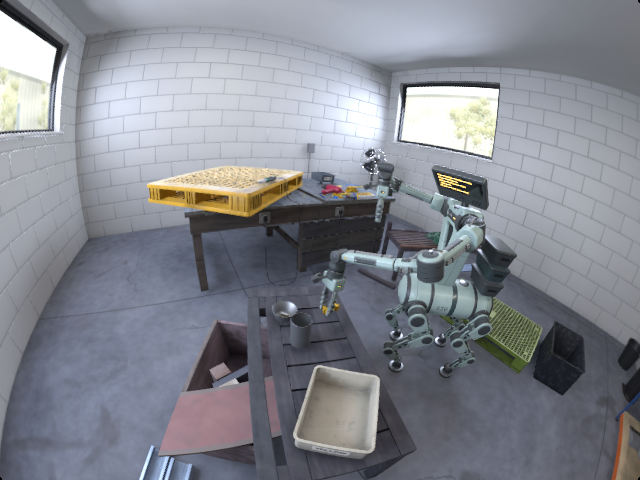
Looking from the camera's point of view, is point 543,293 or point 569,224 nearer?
point 569,224

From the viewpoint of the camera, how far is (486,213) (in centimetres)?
280.5

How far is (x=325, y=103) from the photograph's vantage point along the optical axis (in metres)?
3.370

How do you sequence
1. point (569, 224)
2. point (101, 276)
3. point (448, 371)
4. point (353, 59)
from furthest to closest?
point (353, 59), point (569, 224), point (101, 276), point (448, 371)

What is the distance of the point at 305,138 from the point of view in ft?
11.359

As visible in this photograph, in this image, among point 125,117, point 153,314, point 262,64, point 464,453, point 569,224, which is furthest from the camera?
point 262,64

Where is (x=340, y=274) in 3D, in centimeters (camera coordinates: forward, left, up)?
(88.5, -7.6, -12.8)

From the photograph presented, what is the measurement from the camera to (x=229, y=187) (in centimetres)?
150.2

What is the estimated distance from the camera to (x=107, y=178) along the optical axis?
2.173 m

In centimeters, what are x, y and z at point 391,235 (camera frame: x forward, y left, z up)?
(231.2, -71.0, 4.5)

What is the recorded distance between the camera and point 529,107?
1893 millimetres

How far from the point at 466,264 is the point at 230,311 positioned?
275.8 centimetres

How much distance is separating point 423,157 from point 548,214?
2211 mm

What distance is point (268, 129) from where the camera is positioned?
312.0 cm

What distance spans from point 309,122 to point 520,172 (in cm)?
311.9

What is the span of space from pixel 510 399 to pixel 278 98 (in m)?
4.083

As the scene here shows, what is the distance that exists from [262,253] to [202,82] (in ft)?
7.745

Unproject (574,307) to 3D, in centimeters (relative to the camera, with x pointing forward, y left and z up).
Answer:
(168.7, -318.2, -84.4)

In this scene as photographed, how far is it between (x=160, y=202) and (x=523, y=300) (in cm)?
368.5

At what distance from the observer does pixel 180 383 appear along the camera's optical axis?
99.1 centimetres

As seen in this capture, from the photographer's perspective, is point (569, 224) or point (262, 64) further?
point (262, 64)

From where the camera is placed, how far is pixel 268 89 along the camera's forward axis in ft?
9.375

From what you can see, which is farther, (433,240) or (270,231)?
(270,231)
